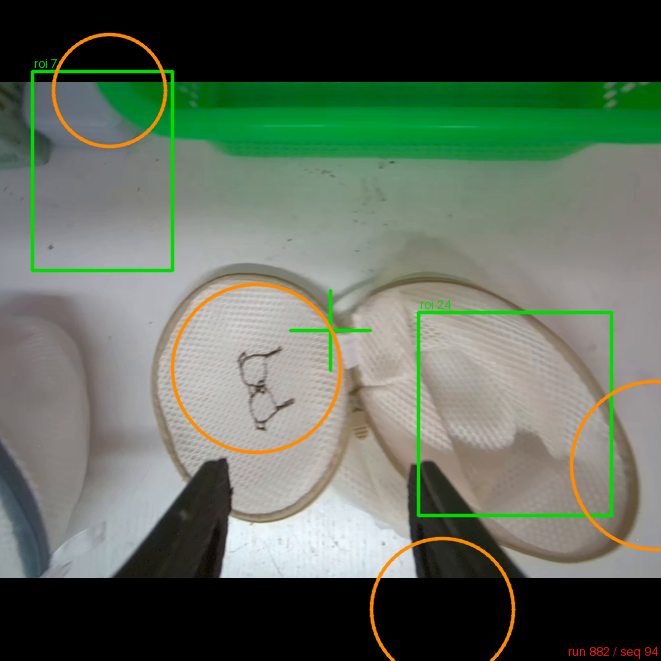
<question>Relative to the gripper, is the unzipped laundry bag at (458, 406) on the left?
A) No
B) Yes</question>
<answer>A</answer>
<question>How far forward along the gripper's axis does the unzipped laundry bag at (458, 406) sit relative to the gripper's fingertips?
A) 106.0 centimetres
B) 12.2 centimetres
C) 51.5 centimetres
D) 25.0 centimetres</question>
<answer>B</answer>
